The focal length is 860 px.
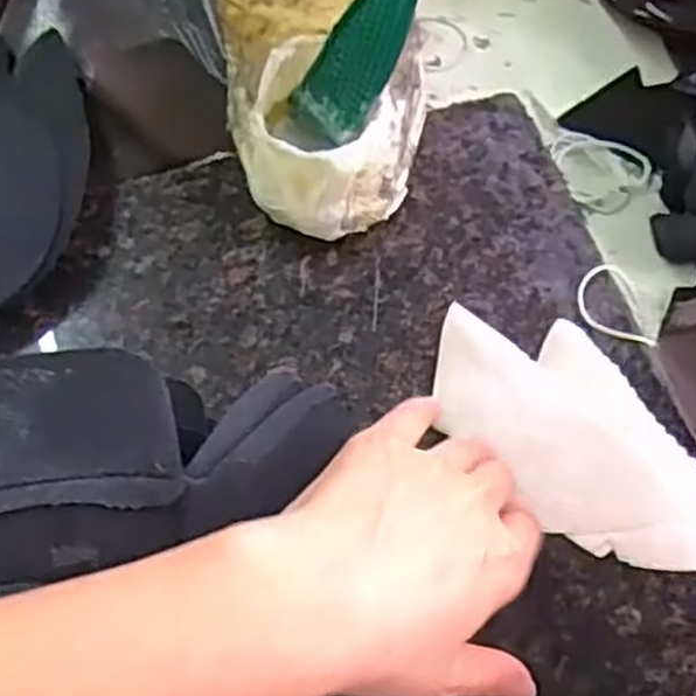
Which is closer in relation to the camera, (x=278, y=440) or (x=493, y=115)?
(x=278, y=440)

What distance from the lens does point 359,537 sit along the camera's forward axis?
25.5cm

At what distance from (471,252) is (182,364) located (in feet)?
0.535

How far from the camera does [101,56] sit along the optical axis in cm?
53.3

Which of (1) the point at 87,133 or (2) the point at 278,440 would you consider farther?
(1) the point at 87,133

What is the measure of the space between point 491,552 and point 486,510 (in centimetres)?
1.7

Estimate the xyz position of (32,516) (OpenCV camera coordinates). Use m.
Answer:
(-0.110, 0.060, 0.308)

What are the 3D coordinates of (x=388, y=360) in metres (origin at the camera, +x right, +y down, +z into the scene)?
(0.021, 0.008, 0.438)

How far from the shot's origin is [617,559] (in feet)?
1.258

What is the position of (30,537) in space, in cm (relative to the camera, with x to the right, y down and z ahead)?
(-11.1, 6.8, 30.8)

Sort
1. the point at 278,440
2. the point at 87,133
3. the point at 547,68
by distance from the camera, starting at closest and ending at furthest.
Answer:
the point at 278,440 → the point at 87,133 → the point at 547,68

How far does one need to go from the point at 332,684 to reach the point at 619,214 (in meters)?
0.364

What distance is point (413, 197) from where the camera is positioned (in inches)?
19.27

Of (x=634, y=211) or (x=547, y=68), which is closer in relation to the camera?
(x=634, y=211)

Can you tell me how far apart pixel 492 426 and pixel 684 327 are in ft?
0.461

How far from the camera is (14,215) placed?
0.461 m

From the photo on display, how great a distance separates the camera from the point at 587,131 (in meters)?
0.544

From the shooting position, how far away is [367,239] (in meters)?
0.476

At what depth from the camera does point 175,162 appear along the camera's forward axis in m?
0.511

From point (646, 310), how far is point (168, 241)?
0.264 m

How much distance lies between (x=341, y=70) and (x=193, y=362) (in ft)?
0.527

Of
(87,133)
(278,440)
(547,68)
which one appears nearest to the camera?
(278,440)

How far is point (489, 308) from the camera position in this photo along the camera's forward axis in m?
0.453
